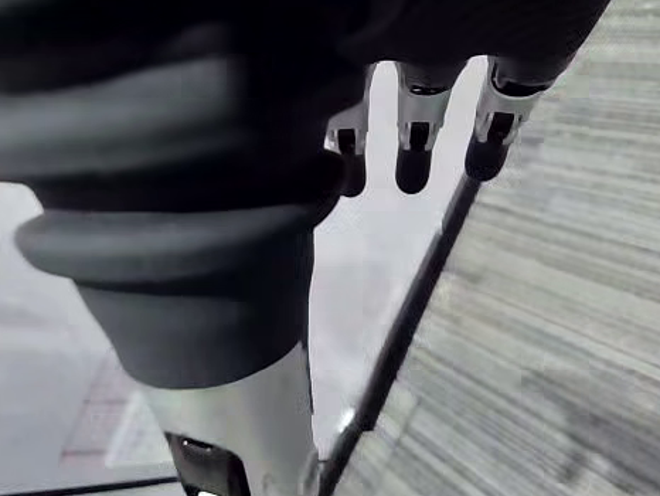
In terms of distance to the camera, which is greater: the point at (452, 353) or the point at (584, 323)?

The point at (452, 353).

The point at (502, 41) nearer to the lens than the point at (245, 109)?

No.

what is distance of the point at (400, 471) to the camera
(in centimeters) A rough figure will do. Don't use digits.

Sixty-four centimetres.

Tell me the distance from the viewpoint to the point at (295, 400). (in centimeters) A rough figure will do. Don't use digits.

Seven centimetres.

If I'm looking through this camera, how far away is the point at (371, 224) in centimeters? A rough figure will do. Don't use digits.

Fifty-eight centimetres.

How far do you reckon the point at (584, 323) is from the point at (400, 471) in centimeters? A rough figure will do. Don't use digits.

Thirty-five centimetres.

